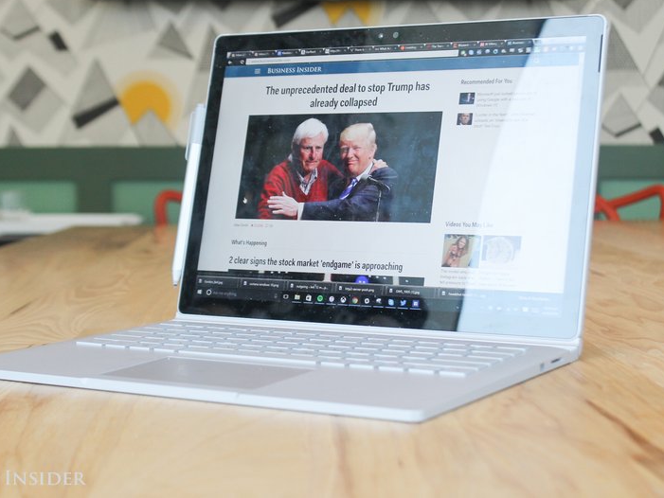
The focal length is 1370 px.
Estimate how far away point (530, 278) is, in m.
0.899
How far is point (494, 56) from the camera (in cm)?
95.6
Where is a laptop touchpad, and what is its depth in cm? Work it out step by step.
Pixel: (206, 372)
Edge pixels: (104, 374), (305, 372)
Size in the image = sqrt((305 - 104)**2 + (374 - 372)**2) = 201 px
Real size ~ 11.7 cm
Distance from the camera = focal length * real size / size in the image = 1370 * 11.7 / 201 = 79.7 cm
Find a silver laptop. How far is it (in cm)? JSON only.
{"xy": [371, 224], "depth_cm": 96.2}
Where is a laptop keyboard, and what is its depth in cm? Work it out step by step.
Pixel: (312, 346)
Edge pixels: (80, 339), (520, 354)
Size in the image = sqrt((520 - 80)**2 + (354 - 339)**2) = 440 px
Real size ~ 27.6 cm
Distance from the camera = focal length * real size / size in the image = 1370 * 27.6 / 440 = 85.9 cm
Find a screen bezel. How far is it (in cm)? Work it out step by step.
Pixel: (436, 34)
Edge pixels: (208, 117), (595, 151)
Size in the image = sqrt((595 - 208)**2 + (151 - 117)**2) = 388 px
Real size ~ 26.7 cm
Distance from the camera = focal length * real size / size in the image = 1370 * 26.7 / 388 = 94.3 cm
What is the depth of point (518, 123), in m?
0.932
